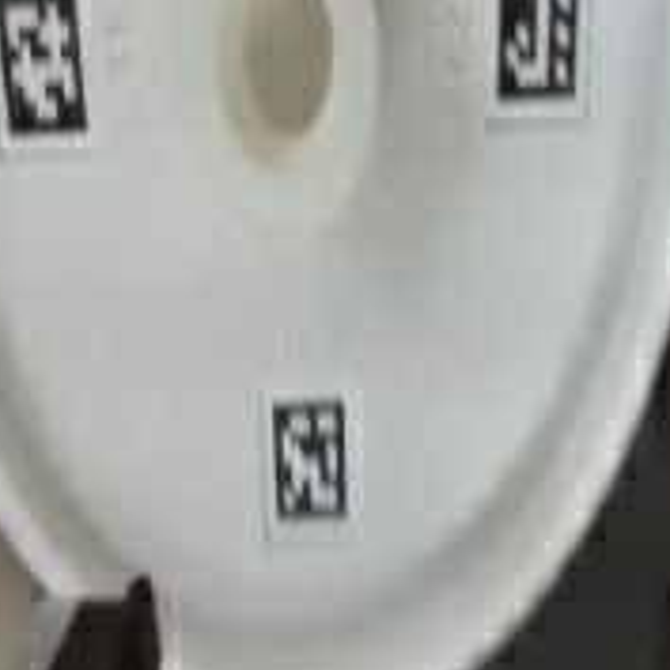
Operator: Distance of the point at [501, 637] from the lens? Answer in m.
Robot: 0.173 m
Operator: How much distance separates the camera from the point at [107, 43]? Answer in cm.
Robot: 15.0 cm
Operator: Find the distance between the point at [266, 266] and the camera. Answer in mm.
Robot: 159 mm
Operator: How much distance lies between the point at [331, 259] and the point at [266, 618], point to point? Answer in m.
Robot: 0.064 m
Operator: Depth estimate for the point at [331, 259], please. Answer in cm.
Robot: 15.9 cm
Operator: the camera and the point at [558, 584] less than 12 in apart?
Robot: yes
